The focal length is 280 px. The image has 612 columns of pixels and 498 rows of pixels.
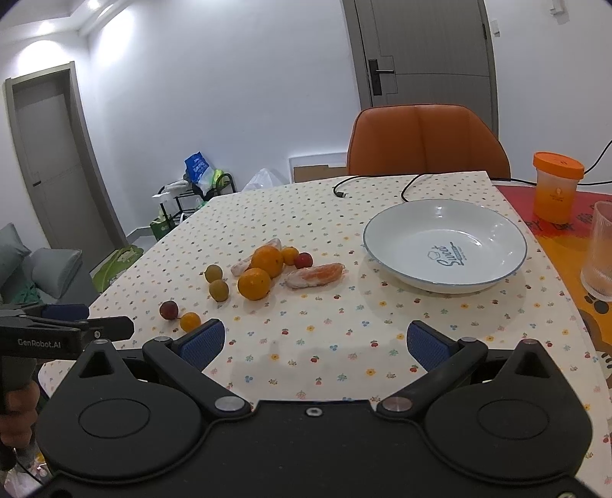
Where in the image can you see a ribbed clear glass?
(600,253)

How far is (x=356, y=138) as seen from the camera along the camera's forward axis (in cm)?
69.1

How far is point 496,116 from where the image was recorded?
138.5cm

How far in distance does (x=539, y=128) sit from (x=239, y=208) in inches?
52.69

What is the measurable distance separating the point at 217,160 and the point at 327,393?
2.100m

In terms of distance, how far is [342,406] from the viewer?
0.056 metres

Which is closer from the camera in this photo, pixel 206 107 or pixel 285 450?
pixel 285 450

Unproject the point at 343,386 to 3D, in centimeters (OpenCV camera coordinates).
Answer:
(2.4, 11.1, 22.1)

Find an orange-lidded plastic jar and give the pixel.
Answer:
(556,187)

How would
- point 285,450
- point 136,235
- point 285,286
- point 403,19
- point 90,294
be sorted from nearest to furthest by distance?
1. point 285,450
2. point 285,286
3. point 403,19
4. point 90,294
5. point 136,235

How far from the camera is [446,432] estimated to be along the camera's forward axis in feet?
0.144

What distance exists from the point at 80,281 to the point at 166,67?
1.654 metres

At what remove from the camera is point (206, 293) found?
0.368 metres

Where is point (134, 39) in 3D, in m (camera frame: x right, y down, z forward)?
(-1.490, -1.776, 1.498)

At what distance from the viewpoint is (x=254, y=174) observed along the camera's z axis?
2.002 m

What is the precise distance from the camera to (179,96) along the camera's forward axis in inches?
69.29

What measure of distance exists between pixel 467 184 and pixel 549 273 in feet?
1.051

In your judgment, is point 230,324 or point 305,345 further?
point 230,324

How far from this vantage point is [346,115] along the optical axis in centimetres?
165.5
